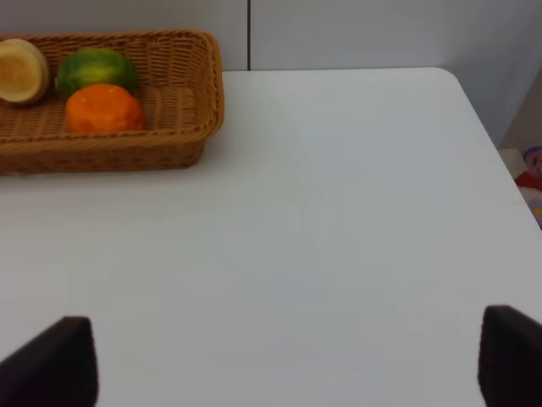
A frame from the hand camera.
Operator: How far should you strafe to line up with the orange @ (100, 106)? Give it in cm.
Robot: My estimate is 16.9 centimeters left.
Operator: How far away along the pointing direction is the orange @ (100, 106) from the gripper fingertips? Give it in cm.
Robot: 40.4 centimeters more.
